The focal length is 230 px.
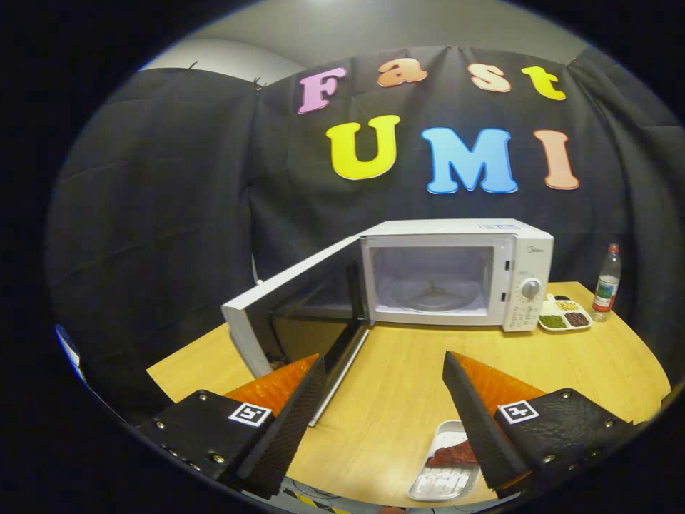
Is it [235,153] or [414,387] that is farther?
[235,153]

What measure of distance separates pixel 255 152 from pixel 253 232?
17.33 inches

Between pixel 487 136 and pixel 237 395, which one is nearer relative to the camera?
pixel 237 395

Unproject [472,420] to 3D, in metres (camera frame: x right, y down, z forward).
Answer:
(0.052, 0.082, 0.064)

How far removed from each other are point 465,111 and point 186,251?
48.21 inches

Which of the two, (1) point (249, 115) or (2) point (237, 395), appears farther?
(1) point (249, 115)

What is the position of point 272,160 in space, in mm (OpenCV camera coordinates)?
(-336, -501, 957)

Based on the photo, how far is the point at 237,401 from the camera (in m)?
0.075

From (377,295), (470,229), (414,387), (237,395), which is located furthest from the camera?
(377,295)

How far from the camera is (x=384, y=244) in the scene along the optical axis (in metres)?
0.437

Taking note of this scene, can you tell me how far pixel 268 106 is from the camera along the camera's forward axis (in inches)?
35.91

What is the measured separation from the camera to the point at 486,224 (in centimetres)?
44.9

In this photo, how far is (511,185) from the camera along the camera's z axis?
62.5cm

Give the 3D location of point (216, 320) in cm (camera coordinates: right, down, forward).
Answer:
(-56.7, 30.5, 88.8)

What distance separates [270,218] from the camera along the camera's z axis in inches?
39.99

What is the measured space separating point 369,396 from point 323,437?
4.28 inches

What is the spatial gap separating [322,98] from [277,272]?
966mm

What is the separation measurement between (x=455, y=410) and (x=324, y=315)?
24.9 cm

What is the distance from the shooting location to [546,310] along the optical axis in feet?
1.236

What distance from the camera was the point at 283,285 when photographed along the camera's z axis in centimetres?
24.1

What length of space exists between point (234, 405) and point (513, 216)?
0.893 m

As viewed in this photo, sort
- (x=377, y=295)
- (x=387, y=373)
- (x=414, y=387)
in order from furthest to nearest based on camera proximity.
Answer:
(x=377, y=295) > (x=387, y=373) > (x=414, y=387)

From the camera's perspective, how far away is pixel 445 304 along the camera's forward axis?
472mm
